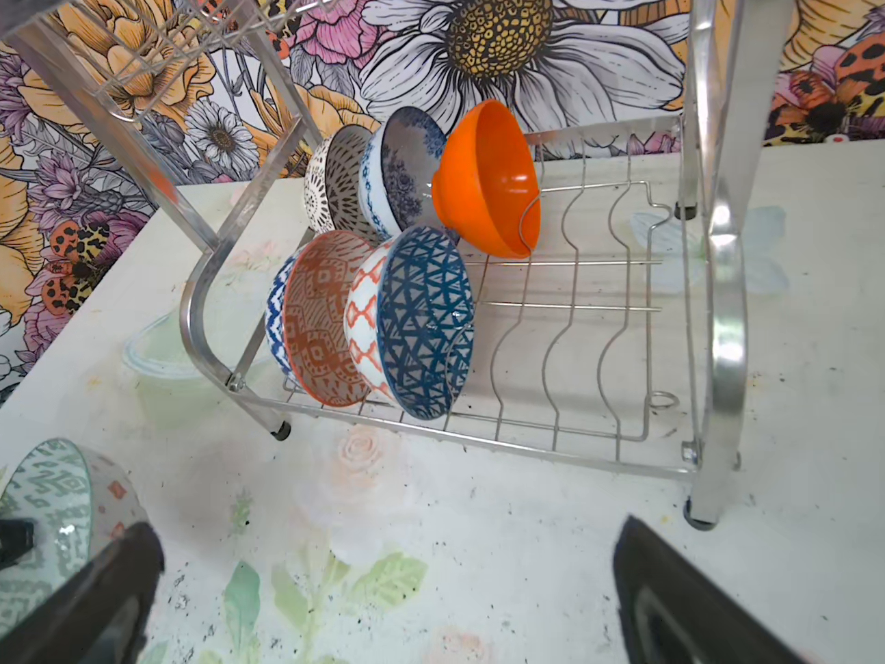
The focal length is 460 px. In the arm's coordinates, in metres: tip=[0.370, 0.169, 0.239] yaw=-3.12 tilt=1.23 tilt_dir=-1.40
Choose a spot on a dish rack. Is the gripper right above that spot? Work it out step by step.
Dish rack: at (572, 301)
Going straight down, the gripper lands at: (537, 656)
Gap right in the image ~ 0.076 m
Gap up in the image ~ 0.211 m
Image right, in the arm's axes = (cos(yaw), sin(yaw)) = (cos(-3.12), sin(-3.12)) = (-1.000, -0.022)
Image up, in the arm's axes = (-sin(yaw), cos(yaw)) = (0.022, -1.000)
Move = gap right * image right + gap up * image up = 0.076 * (-1.000, -0.022) + 0.211 * (0.022, -1.000) = (-0.071, -0.213) m
Target = tip + move = (0.370, 0.169) + (-0.071, -0.213) = (0.299, -0.044) m
Distance to move = sqrt((-0.071)**2 + (-0.213)**2) = 0.225 m
Lined up (within 0.02 m)? 0.225 >= 0.02, so no
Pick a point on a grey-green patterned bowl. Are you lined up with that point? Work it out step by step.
Grey-green patterned bowl: at (71, 492)
Going straight down, the gripper lands at: (537, 656)
Gap right in the image ~ -0.245 m
Gap up in the image ~ 0.074 m
Image right, in the arm's axes = (cos(yaw), sin(yaw)) = (cos(-3.12), sin(-3.12)) = (-1.000, -0.022)
Image up, in the arm's axes = (-sin(yaw), cos(yaw)) = (0.022, -1.000)
Move = gap right * image right + gap up * image up = -0.245 * (-1.000, -0.022) + 0.074 * (0.022, -1.000) = (0.247, -0.069) m
Target = tip + move = (0.370, 0.169) + (0.247, -0.069) = (0.617, 0.100) m
Distance to move = sqrt(0.247**2 + (-0.069)**2) = 0.256 m
Lined up (within 0.02 m)? 0.256 >= 0.02, so no
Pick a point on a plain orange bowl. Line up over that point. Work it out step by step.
Plain orange bowl: at (477, 193)
Going straight down, the gripper lands at: (537, 656)
Gap right in the image ~ 0.027 m (as if seen from straight overhead; perspective puts the point's pixel left of the landing spot)
Gap up in the image ~ 0.218 m
Image right, in the arm's axes = (cos(yaw), sin(yaw)) = (cos(-3.12), sin(-3.12)) = (-1.000, -0.022)
Image up, in the arm's axes = (-sin(yaw), cos(yaw)) = (0.022, -1.000)
Move = gap right * image right + gap up * image up = 0.027 * (-1.000, -0.022) + 0.218 * (0.022, -1.000) = (-0.022, -0.219) m
Target = tip + move = (0.370, 0.169) + (-0.022, -0.219) = (0.348, -0.050) m
Distance to move = sqrt((-0.022)**2 + (-0.219)**2) = 0.220 m
Lined up before moving (within 0.02 m)? 0.220 >= 0.02, so no
